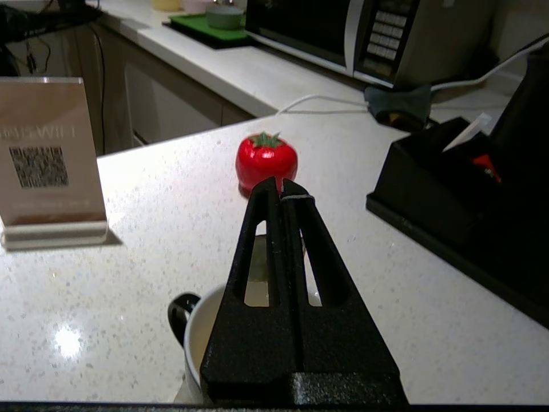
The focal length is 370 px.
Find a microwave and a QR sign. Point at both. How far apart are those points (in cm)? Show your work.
Microwave: at (397, 43), depth ≈ 70.4 cm
QR sign: at (39, 163), depth ≈ 34.3 cm
Gap in the image plane ≈ 55.6 cm
Depth gap = 70.4 - 34.3 = 36.1 cm
Total distance = √(gap in the image plane² + depth gap²) = √(55.6² + 36.1²) = 66.3 cm
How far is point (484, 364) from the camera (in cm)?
31.6
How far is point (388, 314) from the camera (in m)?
0.35
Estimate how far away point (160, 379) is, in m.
0.28
